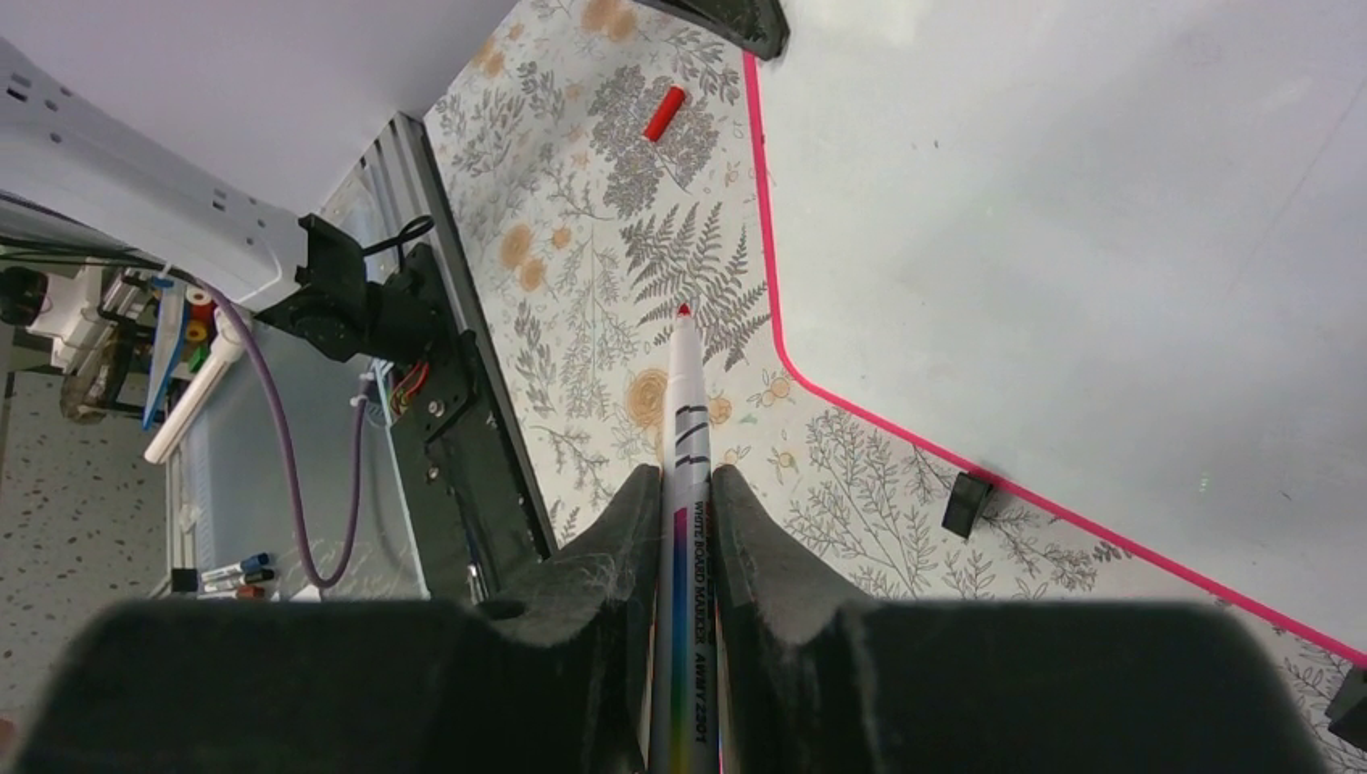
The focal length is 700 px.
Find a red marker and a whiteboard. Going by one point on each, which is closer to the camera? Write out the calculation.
Red marker: pixel (671, 104), depth ≈ 51.1 cm
Whiteboard: pixel (1066, 170), depth ≈ 21.5 cm
Compare the depths: 21.5 < 51.1
Closer to the camera: whiteboard
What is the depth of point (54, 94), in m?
0.373
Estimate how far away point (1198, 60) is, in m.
0.174
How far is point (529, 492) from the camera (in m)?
0.531
